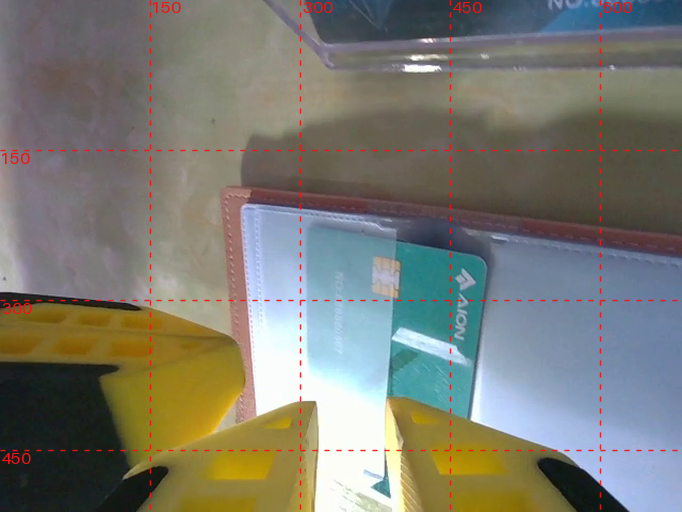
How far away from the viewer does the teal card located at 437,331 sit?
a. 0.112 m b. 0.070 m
a
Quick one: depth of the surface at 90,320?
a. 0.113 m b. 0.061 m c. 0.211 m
a
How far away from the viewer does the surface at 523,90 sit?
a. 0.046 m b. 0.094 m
b
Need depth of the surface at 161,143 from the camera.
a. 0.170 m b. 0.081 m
a
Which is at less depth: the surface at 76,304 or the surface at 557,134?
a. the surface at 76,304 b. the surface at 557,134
b
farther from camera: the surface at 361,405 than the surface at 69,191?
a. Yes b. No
b
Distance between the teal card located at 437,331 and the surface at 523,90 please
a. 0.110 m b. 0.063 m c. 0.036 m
b
